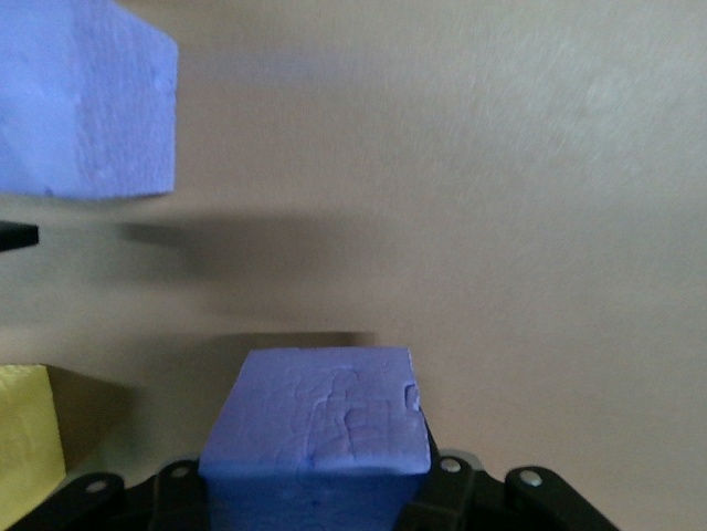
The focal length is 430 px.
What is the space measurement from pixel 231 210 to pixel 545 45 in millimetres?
142

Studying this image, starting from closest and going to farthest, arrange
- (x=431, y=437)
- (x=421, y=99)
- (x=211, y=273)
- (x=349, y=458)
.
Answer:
1. (x=349, y=458)
2. (x=431, y=437)
3. (x=421, y=99)
4. (x=211, y=273)

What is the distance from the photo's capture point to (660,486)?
0.673 ft

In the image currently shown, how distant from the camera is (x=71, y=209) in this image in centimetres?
18.7

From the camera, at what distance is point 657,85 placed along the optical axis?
165 mm

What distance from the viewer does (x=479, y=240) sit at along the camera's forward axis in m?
0.182

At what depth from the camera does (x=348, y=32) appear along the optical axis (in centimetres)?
16.5

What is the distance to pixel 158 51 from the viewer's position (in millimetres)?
156

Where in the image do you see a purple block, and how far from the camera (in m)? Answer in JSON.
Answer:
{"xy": [315, 426], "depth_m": 0.115}

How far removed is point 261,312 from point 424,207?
0.283ft

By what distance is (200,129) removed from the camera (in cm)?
17.6

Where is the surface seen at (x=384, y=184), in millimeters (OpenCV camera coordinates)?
(12, -35, 178)

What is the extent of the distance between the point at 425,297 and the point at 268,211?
0.254ft

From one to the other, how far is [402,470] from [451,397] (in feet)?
0.336

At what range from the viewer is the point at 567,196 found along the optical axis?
17.6 centimetres

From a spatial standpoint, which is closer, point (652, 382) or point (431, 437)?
point (431, 437)

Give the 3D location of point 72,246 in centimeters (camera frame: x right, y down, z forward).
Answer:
(-12.8, -0.9, 19.1)

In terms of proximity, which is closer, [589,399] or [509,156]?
[509,156]
